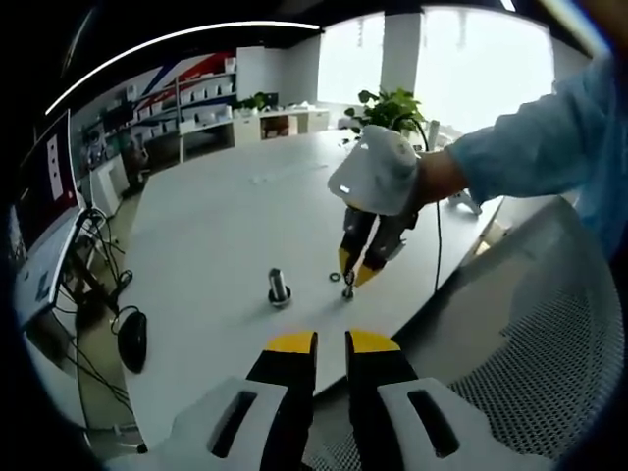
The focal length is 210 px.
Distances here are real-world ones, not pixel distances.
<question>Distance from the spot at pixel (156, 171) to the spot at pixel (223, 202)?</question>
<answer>Around 4.11m.</answer>
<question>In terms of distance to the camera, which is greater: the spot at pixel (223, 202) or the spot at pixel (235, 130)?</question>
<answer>The spot at pixel (235, 130).</answer>
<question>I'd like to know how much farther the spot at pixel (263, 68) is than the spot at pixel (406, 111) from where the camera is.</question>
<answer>Around 2.77m.</answer>
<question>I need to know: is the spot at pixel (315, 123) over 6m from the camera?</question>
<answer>No.</answer>
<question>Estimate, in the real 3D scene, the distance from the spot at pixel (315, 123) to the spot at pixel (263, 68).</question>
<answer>Around 2.75m.</answer>
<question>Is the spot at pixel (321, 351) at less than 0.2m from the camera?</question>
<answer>No.</answer>
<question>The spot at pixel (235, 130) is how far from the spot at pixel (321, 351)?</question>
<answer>Around 2.97m.</answer>
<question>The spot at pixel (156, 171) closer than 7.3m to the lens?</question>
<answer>Yes.</answer>
